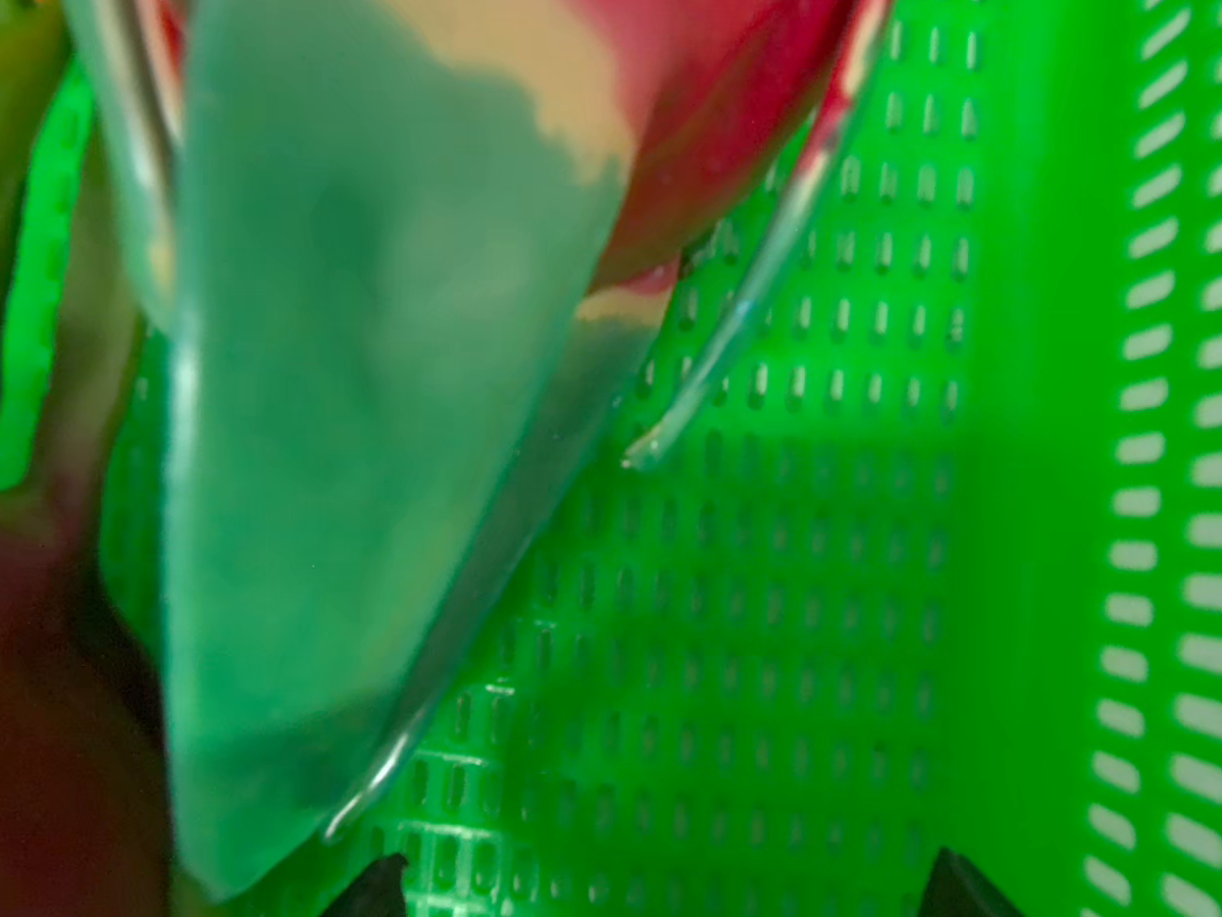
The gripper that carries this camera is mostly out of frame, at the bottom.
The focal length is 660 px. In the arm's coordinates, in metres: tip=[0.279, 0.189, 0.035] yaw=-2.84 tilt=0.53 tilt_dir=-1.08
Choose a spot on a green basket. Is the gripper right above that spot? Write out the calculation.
Green basket: at (1108, 569)
Where the gripper would land: (677, 828)
Offset right in the picture ≈ 0.066 m
Offset up in the picture ≈ 0.042 m
Picture right, in the arm's axes = (cos(yaw), sin(yaw)) = (cos(-2.84), sin(-2.84)) = (-0.955, -0.297)
Picture up, in the arm's axes = (-sin(yaw), cos(yaw)) = (0.297, -0.955)
Move = offset right × picture right + offset up × picture up = 0.066 × (-0.955, -0.297) + 0.042 × (0.297, -0.955) = (-0.051, -0.060) m
Goal = tip + move = (0.279, 0.189) + (-0.051, -0.060) = (0.228, 0.129) m
Length of the move = √((-0.051)² + (-0.060)²) = 0.079 m
Lined up (within 0.02 m)? 0.079 ≥ 0.02, so no
